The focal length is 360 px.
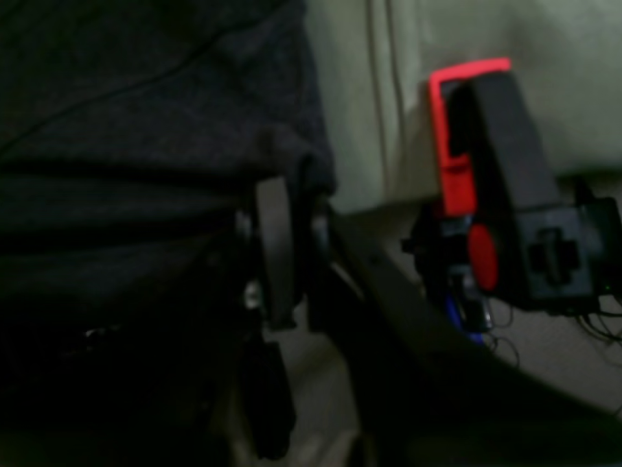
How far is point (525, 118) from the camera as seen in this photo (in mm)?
112

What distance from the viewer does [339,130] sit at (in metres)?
0.158

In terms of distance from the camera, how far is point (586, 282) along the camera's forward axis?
101 mm

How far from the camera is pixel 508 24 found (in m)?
0.140

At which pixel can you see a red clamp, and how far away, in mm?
(452,162), 141 mm

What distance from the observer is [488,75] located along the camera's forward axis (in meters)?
0.119

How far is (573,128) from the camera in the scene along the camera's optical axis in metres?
0.138

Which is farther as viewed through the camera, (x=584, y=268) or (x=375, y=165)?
(x=375, y=165)

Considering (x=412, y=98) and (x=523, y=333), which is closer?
(x=412, y=98)

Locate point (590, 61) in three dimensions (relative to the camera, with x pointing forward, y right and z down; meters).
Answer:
(0.137, 0.105, -0.065)

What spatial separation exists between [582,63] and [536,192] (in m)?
0.072

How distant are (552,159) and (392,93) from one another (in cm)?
6.6

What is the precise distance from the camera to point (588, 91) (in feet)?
0.450

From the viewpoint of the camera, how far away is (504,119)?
0.371 ft

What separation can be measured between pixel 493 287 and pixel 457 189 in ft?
0.138

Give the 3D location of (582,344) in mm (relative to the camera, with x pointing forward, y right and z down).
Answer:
(814, 605, 249)

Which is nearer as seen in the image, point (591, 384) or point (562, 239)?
point (562, 239)

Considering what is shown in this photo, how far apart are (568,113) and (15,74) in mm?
235
